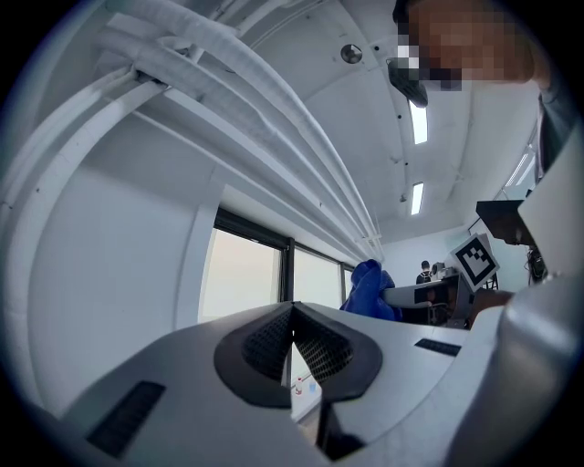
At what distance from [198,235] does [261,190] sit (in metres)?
0.563

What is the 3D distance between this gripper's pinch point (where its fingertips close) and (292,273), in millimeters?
1359

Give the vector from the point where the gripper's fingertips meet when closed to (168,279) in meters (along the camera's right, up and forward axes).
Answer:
(-0.511, -0.127, 0.322)

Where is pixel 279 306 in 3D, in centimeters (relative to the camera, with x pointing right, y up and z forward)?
(-1.0, -5.5, 9.9)

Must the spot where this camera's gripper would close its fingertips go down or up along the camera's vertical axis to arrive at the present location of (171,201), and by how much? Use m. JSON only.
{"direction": "up", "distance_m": 0.209}

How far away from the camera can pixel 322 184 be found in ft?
3.491

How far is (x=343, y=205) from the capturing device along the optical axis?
1358 mm

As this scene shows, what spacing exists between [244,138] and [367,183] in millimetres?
2612

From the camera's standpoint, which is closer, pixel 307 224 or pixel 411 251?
pixel 307 224

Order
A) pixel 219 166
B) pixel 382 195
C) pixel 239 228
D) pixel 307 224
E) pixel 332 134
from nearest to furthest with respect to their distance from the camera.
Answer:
pixel 219 166 → pixel 239 228 → pixel 307 224 → pixel 332 134 → pixel 382 195

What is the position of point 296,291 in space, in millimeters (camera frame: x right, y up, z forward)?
(42, -670, 1565)

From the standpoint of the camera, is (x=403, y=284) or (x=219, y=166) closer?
(x=219, y=166)

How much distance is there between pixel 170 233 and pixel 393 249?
15.741 ft

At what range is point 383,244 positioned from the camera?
3.832 m

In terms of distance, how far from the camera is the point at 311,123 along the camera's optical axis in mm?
609

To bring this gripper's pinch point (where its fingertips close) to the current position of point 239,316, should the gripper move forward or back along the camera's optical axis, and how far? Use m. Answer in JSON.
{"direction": "back", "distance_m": 0.032}

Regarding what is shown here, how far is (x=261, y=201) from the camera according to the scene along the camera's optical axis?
954 mm

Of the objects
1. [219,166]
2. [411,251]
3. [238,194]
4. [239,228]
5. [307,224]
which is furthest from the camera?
[411,251]

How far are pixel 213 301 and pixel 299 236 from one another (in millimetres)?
1035

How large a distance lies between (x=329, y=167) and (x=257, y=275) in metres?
1.085

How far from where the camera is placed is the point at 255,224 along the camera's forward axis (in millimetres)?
1239

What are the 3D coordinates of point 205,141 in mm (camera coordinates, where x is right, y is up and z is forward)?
(-535, 578, 671)

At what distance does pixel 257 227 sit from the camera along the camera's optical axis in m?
1.259

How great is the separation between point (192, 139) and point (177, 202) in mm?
422

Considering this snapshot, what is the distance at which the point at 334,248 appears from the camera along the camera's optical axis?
1.865 m

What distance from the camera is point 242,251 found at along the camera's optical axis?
3.795ft
